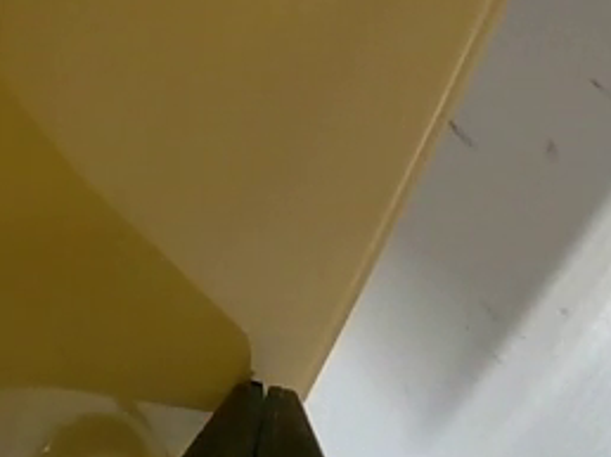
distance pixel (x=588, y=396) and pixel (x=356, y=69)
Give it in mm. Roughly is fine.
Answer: 149mm
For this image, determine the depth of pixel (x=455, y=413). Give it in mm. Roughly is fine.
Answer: 275mm
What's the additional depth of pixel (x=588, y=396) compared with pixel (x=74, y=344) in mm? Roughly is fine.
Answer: 112mm
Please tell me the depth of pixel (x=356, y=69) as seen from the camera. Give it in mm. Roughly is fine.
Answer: 123mm
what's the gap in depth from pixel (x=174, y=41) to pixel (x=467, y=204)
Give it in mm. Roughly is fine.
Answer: 151mm
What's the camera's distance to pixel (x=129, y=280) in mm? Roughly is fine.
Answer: 125mm
